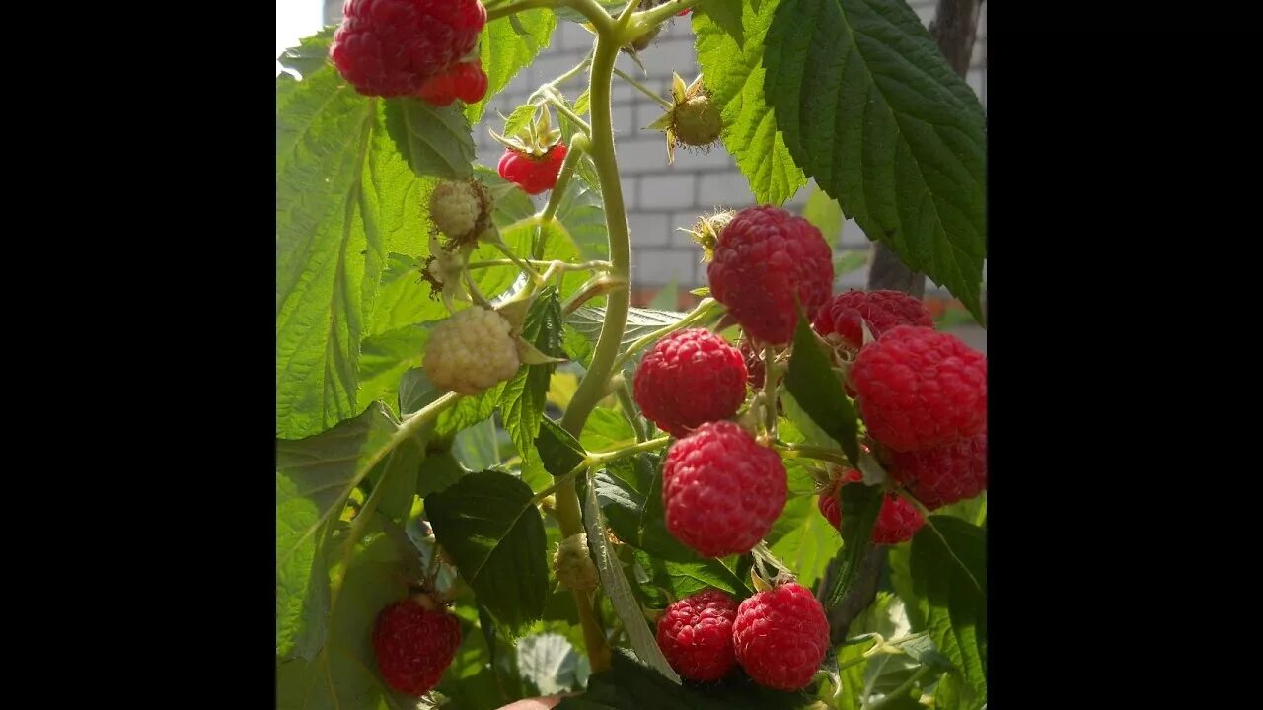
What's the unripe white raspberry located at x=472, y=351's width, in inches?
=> 0.6
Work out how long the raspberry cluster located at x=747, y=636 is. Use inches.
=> 1.2
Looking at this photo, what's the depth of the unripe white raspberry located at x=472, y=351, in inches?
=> 11.3
